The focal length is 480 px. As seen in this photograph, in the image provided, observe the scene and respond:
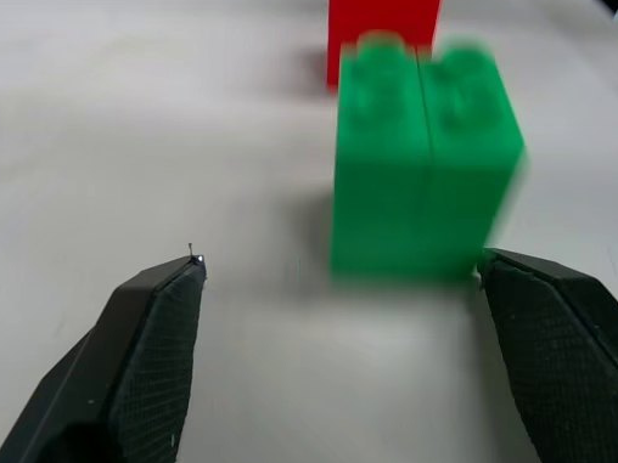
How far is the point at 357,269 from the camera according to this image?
0.332 feet

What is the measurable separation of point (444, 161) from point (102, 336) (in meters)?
0.059

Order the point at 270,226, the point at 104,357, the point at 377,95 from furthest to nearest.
the point at 270,226 → the point at 377,95 → the point at 104,357

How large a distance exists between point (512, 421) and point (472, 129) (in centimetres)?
5.1

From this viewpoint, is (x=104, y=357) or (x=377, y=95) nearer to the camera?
(x=104, y=357)

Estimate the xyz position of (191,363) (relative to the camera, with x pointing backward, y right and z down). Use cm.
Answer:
(-8.8, -2.2, 2.5)

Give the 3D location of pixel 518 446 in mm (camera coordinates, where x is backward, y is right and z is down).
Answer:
(-79, 35, 36)

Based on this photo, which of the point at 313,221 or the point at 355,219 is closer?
the point at 355,219

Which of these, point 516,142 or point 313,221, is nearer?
point 516,142

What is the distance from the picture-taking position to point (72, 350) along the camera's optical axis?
67 millimetres

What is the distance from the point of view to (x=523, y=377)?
0.270 feet

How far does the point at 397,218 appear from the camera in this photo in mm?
89

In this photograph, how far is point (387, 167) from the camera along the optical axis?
0.081 meters

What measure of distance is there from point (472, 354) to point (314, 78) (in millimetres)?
99

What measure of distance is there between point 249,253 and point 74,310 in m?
0.037

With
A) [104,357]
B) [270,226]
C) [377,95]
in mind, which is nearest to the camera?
[104,357]

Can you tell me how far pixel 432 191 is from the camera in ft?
0.275

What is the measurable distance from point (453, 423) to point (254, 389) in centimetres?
3.5

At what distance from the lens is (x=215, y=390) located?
8.5cm

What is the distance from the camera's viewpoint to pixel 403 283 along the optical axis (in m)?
0.102

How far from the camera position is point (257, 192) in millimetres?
118

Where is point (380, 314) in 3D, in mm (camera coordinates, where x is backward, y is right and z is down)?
(-96, 14, 17)
